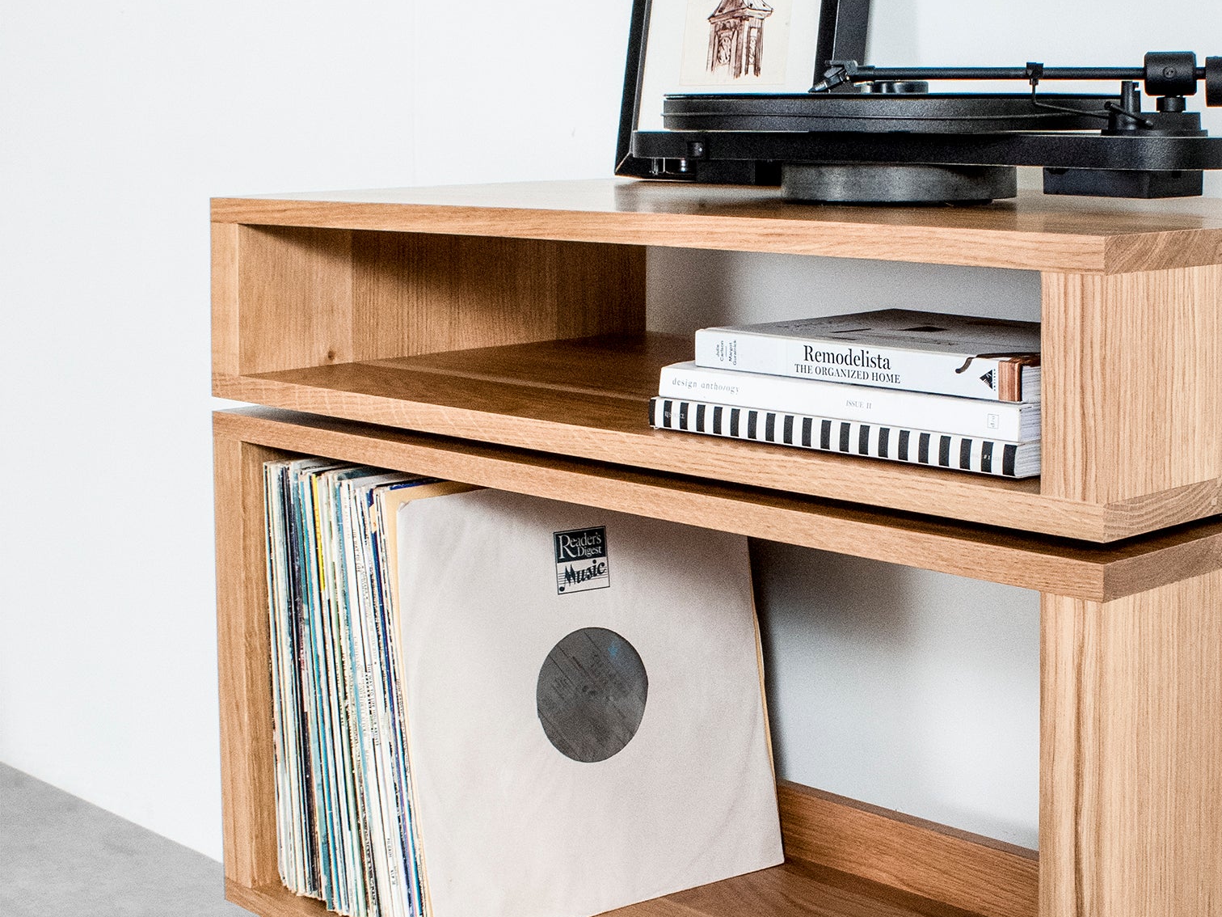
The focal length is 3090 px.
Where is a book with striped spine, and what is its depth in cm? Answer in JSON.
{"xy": [849, 436], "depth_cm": 191.7}
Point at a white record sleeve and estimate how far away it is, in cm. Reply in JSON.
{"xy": [503, 747], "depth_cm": 235.2}
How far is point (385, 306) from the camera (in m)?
2.481
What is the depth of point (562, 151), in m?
2.795
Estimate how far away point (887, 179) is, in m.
2.025
